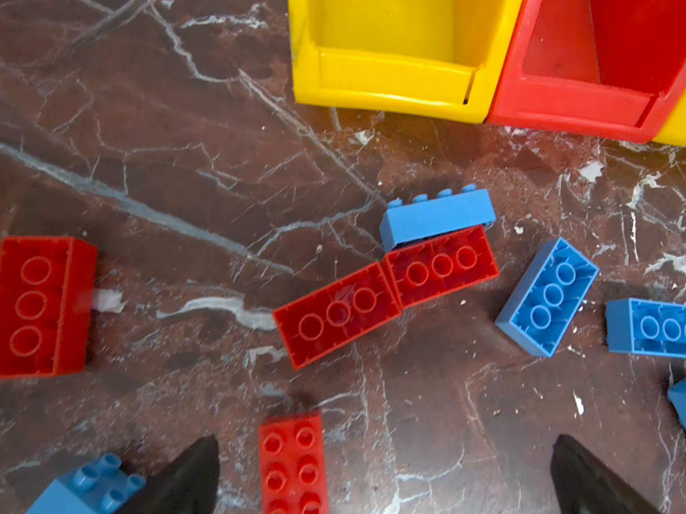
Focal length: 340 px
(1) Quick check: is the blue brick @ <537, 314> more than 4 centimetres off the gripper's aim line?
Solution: yes
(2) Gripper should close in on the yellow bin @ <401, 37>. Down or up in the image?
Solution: up
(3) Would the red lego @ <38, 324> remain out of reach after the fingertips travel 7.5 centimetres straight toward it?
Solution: yes
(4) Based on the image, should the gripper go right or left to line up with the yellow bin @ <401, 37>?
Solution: right
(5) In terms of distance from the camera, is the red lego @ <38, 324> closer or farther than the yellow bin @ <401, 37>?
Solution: closer
